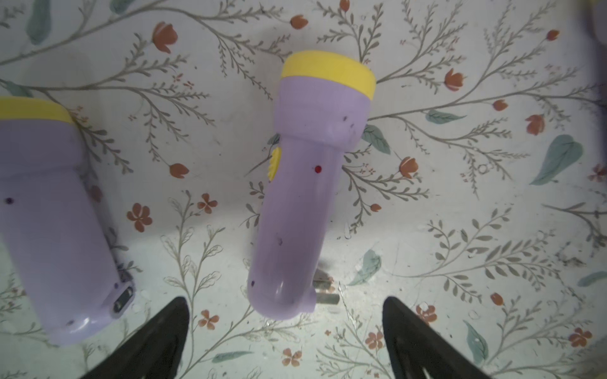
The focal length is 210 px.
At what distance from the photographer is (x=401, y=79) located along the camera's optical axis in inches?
4.85

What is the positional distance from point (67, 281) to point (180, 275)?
55 millimetres

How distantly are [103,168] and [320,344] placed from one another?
0.582ft

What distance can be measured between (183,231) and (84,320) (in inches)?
2.54

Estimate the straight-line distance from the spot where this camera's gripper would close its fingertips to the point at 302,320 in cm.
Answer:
5.7

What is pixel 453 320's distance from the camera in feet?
0.452

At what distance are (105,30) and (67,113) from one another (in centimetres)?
5.1

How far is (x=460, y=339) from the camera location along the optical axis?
5.47 inches

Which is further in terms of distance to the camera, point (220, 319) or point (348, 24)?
point (220, 319)

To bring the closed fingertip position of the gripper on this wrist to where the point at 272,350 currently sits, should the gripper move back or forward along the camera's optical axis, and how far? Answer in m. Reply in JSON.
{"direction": "forward", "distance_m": 0.049}

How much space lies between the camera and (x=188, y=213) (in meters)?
0.136

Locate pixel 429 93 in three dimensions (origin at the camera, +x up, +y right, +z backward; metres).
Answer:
(0.051, 0.082, -0.124)

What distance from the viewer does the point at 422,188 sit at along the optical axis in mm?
130

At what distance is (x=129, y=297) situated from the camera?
136 millimetres

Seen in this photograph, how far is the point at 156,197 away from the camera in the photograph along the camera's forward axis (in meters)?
0.136

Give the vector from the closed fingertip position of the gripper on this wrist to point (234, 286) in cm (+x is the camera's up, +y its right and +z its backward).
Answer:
(-1.0, -3.6, -4.5)

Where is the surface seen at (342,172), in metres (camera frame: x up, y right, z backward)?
(0.009, 0.032, -0.130)

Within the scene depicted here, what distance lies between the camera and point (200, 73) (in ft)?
0.415

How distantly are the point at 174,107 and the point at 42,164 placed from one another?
69 mm

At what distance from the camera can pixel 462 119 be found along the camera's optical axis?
0.408 feet

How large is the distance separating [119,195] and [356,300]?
16.5cm

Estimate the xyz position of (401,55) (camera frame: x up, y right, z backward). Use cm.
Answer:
(7.1, 6.5, -12.2)

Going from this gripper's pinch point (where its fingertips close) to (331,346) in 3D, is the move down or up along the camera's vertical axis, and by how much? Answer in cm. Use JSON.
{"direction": "down", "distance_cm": 5.0}
